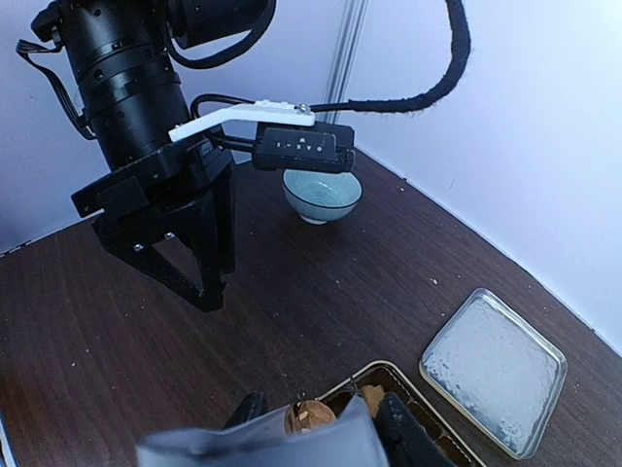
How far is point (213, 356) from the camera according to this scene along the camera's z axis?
300 millimetres

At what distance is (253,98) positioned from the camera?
1.806ft

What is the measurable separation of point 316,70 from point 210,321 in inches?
20.40

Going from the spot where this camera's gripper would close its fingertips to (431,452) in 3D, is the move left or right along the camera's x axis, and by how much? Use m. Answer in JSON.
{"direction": "right", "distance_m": 0.024}

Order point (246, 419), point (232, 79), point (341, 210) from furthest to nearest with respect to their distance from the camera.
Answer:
point (232, 79)
point (341, 210)
point (246, 419)

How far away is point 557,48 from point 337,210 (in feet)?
1.38

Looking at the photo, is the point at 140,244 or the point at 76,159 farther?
the point at 76,159

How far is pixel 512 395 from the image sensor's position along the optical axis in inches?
12.38

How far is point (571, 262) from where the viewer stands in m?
0.44

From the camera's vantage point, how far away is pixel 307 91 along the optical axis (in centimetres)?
63.2

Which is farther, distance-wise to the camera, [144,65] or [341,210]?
[341,210]

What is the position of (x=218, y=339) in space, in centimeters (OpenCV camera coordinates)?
(-10.0, 11.0, 31.5)

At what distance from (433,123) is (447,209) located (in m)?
0.17

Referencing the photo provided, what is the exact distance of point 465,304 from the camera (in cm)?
40.0

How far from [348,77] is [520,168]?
394 mm

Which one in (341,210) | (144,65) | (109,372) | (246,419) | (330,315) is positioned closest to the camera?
(246,419)

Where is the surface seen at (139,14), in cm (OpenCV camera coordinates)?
(-9.3, -11.4, 13.1)

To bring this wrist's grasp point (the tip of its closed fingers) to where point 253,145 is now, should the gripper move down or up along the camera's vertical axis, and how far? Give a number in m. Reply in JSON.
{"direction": "up", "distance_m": 0.099}

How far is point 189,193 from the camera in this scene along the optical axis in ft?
0.51

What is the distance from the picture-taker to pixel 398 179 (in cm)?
61.5

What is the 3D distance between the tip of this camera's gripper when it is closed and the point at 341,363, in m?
0.25

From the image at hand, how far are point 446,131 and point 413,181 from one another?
0.418 feet

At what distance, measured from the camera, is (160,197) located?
147 millimetres

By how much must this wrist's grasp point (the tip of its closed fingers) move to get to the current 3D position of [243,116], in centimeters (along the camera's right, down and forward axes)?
(-3.7, -11.0, 6.0)

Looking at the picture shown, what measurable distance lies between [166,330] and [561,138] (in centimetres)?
59.5

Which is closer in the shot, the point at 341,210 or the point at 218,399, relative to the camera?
the point at 218,399

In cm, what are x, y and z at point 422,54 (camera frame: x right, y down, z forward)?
(19.2, -31.7, 51.6)
